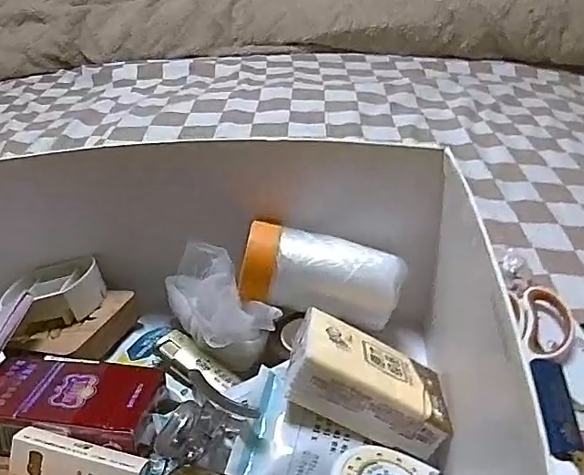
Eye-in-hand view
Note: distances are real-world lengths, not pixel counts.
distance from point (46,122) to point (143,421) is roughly 58.9 cm
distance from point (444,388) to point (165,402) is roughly 13.3 cm
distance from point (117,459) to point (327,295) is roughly 13.3 cm
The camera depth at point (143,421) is 22.0 cm.
